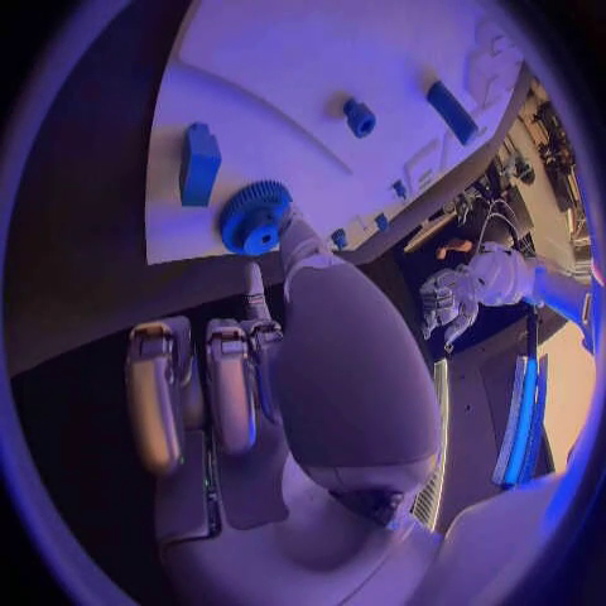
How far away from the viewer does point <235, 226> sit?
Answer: 0.110 m
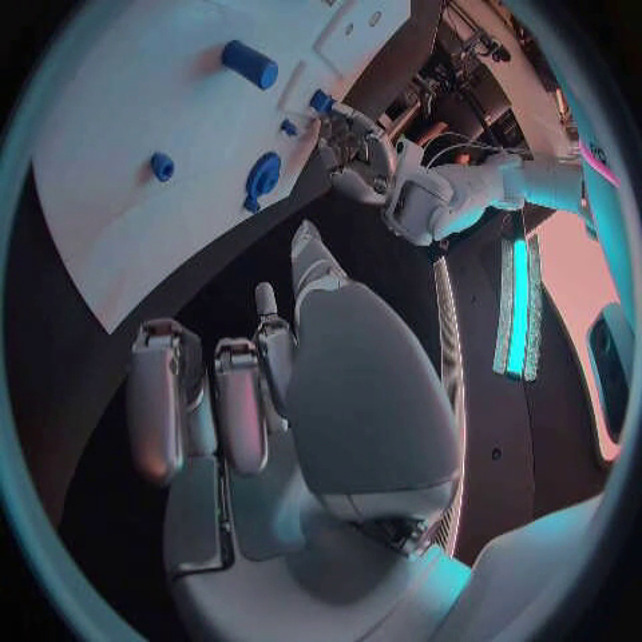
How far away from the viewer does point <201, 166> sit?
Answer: 0.124 m
